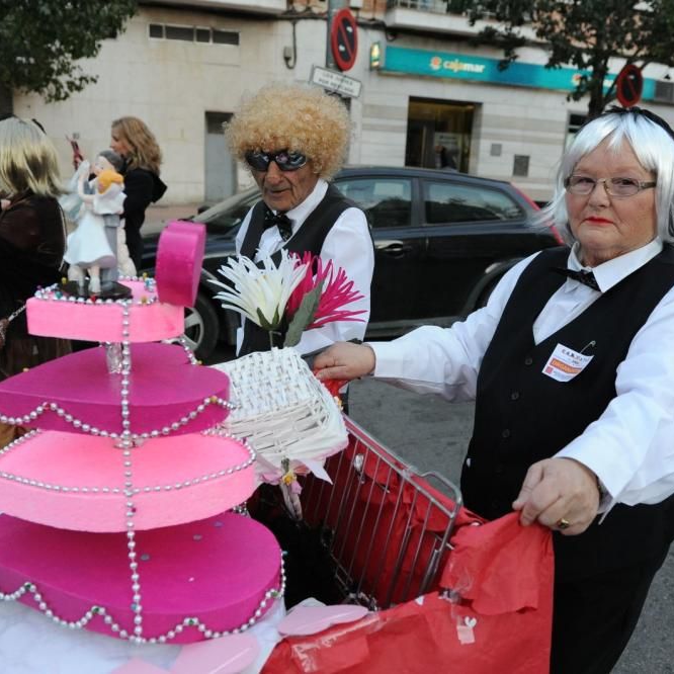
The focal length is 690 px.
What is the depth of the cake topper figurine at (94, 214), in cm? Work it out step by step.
Opposite edges: (105, 150), (92, 294)
Actual span ≈ 25.1 cm
Span in pixels = √((105 - 92)² + (294 - 150)²) = 145 px
Depth = focal length · actual span / span in pixels = 690 · 25.1 / 145 = 119.4 cm
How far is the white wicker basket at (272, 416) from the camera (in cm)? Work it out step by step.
Opposite edges: (274, 348), (274, 483)
Actual span ≈ 26.8 cm
Span in pixels = 483 - 348 = 135 px
Depth = focal length · actual span / span in pixels = 690 · 26.8 / 135 = 137.0 cm
